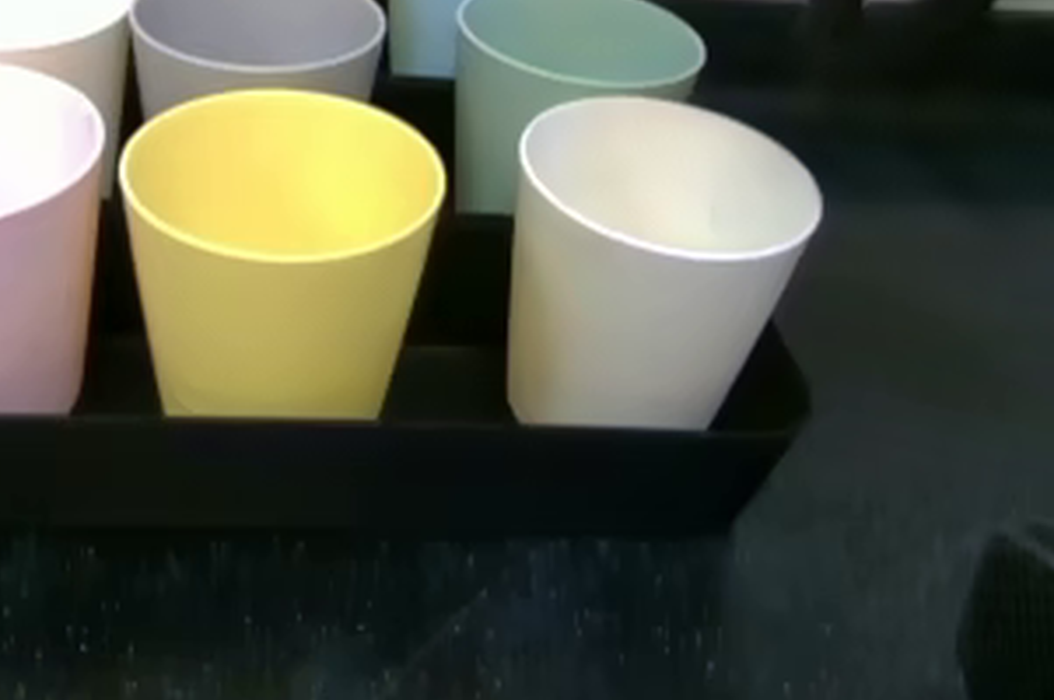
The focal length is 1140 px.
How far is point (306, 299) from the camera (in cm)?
24.0
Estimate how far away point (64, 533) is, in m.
0.281
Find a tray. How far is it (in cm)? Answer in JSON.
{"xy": [253, 460], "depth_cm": 26.6}
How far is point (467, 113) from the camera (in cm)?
34.7
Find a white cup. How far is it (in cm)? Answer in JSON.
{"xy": [663, 257], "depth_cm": 24.7}
